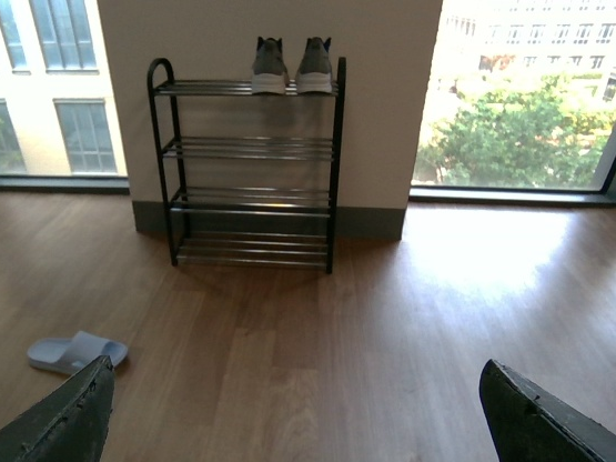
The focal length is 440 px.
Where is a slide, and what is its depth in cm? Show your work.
Position in the image: (74, 351)
Edge pixels: (29, 362), (122, 344)
Span in pixels = √((122 − 29)² + (362 − 344)²) = 95 px
True span ≈ 19.2 cm
Depth = focal length × true span / span in pixels = 440 × 19.2 / 95 = 88.9 cm
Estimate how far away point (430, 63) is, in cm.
116.4
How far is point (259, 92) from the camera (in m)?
1.074
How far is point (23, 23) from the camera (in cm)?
155.8
